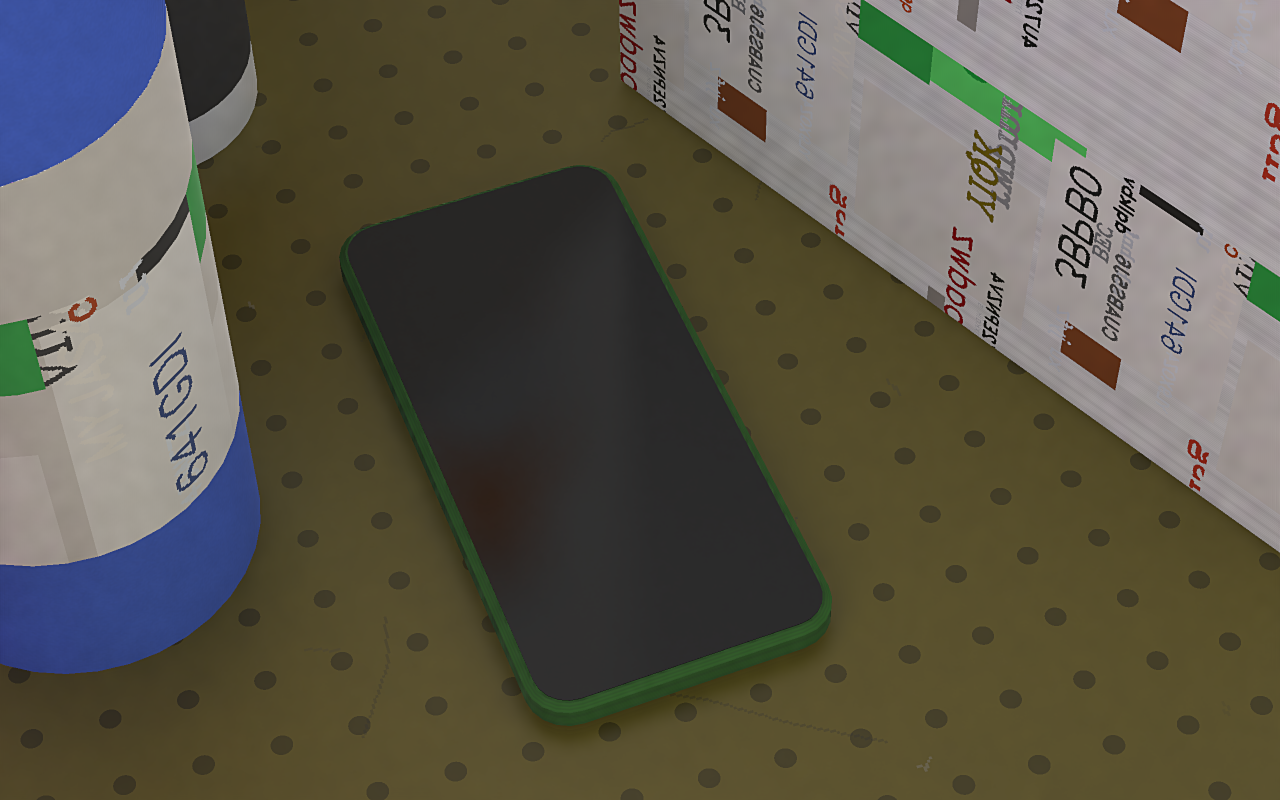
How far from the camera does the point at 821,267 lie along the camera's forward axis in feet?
2.24

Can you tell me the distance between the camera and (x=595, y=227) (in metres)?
0.68

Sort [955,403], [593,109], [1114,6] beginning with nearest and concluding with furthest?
[1114,6] < [955,403] < [593,109]

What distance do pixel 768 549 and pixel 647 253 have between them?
0.09 metres

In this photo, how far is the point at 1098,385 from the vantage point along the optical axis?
25.37 inches

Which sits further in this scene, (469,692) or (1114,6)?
(469,692)

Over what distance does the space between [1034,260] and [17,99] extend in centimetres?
24.0

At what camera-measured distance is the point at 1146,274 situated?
60.8 cm

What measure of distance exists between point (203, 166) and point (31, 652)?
0.472 feet

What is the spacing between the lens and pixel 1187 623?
62.2cm

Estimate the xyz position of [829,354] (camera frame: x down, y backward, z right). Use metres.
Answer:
(-0.010, -0.667, 0.043)

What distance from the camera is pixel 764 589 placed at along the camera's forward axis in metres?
0.62

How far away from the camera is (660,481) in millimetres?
635

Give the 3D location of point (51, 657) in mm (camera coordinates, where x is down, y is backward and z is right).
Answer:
(53, -612, -122)

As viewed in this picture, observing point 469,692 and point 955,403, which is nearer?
point 469,692

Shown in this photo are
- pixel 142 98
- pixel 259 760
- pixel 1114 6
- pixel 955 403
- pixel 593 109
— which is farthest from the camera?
pixel 593 109

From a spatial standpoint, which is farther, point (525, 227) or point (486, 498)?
point (525, 227)

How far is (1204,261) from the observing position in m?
0.59

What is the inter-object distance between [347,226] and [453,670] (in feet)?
0.41

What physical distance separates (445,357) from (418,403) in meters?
0.01

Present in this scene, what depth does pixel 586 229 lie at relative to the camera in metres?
0.68

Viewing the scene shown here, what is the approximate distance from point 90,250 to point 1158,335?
22.7 centimetres

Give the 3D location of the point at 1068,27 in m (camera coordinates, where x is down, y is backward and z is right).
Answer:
(-0.073, -0.578, 0.084)
